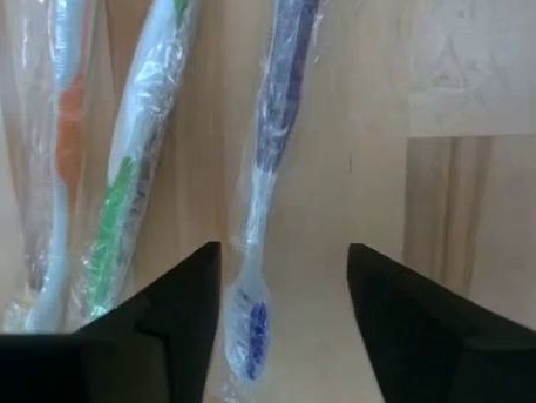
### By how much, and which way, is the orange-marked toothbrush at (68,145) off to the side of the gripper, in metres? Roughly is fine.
0.07 m to the left

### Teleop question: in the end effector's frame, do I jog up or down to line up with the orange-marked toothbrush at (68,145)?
Up

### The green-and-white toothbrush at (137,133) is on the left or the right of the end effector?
Left

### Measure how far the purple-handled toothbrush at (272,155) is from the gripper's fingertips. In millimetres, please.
31 mm

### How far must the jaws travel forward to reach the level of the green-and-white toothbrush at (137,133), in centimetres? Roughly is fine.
2 cm

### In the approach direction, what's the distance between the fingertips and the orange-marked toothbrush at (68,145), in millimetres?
28 mm

